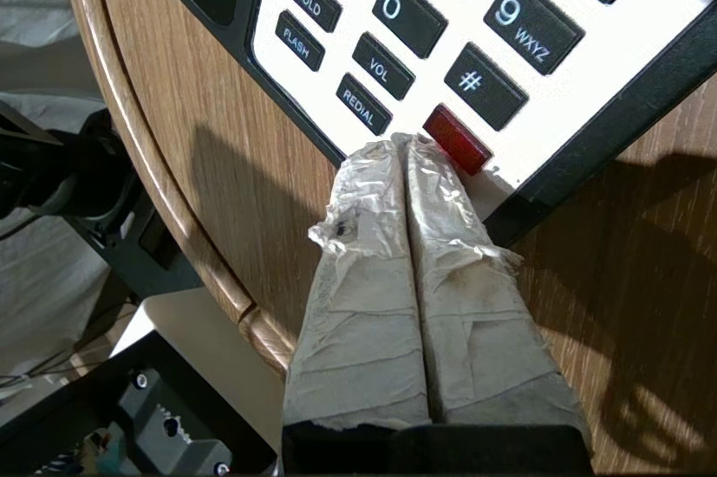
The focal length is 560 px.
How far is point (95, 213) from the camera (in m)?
0.571
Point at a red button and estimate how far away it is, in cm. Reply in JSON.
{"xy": [466, 150], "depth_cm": 11.0}
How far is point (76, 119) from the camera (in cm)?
62.8
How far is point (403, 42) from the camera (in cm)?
10.9
